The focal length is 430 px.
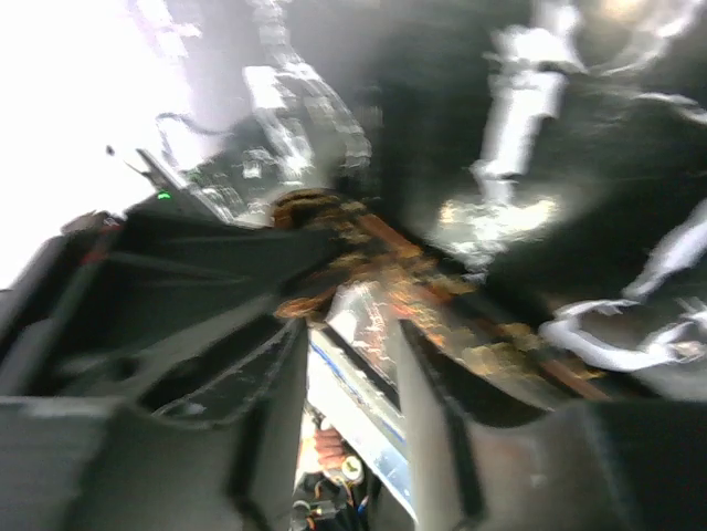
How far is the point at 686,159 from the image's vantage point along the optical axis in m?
0.063

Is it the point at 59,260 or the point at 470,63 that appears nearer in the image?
the point at 470,63

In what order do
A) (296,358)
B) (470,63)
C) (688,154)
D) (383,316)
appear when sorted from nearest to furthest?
1. (688,154)
2. (470,63)
3. (296,358)
4. (383,316)

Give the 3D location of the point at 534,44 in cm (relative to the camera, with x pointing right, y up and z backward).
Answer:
(2.9, 3.7, -7.1)

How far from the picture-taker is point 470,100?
88mm

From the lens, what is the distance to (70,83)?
63.5 cm

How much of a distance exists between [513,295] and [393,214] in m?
0.047

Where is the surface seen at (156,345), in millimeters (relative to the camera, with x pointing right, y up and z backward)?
(-62, -23, -133)

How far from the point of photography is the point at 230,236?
168mm

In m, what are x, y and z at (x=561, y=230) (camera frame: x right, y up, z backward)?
(0.043, 0.008, -0.091)

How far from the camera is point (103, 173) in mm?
742

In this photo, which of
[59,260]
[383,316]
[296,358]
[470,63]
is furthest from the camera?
[383,316]

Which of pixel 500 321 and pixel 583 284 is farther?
pixel 500 321

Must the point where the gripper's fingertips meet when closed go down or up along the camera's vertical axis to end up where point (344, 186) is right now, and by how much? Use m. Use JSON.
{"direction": "up", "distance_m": 0.050}

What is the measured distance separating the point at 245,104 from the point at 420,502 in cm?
16.6

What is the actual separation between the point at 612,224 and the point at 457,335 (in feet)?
0.224

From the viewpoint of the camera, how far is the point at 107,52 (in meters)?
0.353

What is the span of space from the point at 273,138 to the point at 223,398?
0.134 meters

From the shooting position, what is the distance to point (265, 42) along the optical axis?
5.49 inches

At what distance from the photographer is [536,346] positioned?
0.394ft

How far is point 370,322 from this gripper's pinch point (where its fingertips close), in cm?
9.3

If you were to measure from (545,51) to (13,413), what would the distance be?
83 millimetres

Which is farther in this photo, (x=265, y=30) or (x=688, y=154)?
(x=265, y=30)

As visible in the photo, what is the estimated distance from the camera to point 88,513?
34 mm

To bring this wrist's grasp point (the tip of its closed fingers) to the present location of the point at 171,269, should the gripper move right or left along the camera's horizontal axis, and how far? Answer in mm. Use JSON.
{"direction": "left", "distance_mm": 65}

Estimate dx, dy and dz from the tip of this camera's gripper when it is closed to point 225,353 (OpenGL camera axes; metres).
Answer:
(-0.049, -0.013, -0.017)

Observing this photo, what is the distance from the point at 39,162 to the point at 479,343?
783 millimetres
